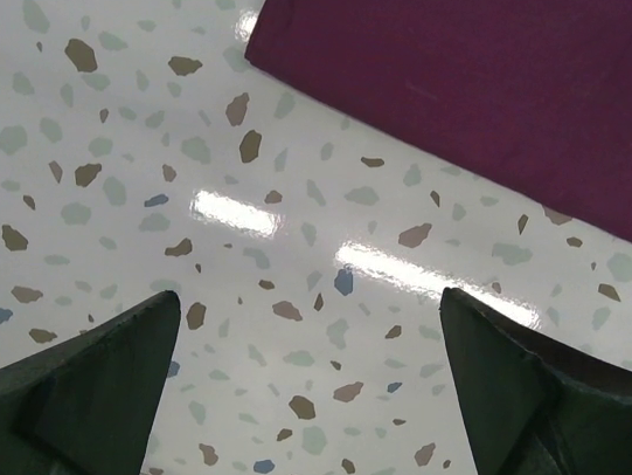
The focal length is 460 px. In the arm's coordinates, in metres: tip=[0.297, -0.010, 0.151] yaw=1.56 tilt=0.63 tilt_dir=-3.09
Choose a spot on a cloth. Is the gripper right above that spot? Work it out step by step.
Cloth: pixel (536, 63)
Where the gripper would land: (329, 212)
Error right in the picture ≈ 0.119 m
Error up in the picture ≈ 0.089 m
Picture right, in the arm's axes = (cos(yaw), sin(yaw)) = (cos(1.56), sin(1.56)) = (0.011, 1.000)
Picture up, in the arm's axes = (-sin(yaw), cos(yaw)) = (-1.000, 0.011)
Move = error right × picture right + error up × picture up = 0.119 × (0.011, 1.000) + 0.089 × (-1.000, 0.011) = (-0.088, 0.120) m
Goal = tip + move = (0.297, -0.010) + (-0.088, 0.120) = (0.209, 0.110) m
Length of the move = √((-0.088)² + 0.120²) = 0.149 m
Lined up (within 0.02 m)? 0.149 ≥ 0.02, so no
